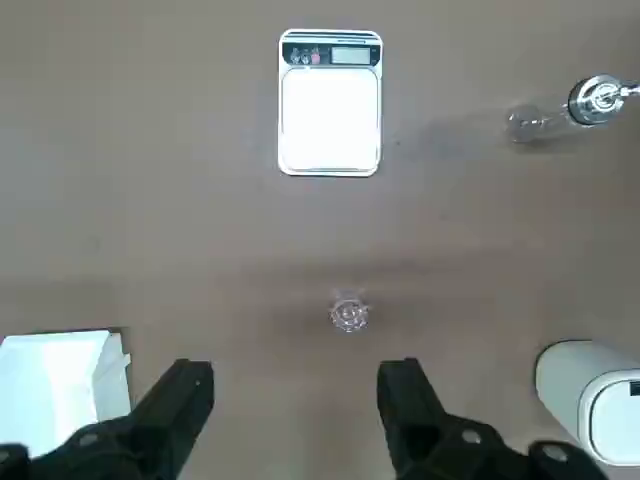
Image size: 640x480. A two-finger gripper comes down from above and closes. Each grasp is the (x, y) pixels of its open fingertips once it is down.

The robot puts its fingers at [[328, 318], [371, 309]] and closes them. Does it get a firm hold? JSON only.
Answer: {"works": true}

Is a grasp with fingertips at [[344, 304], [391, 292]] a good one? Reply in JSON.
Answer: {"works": false, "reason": "slips"}

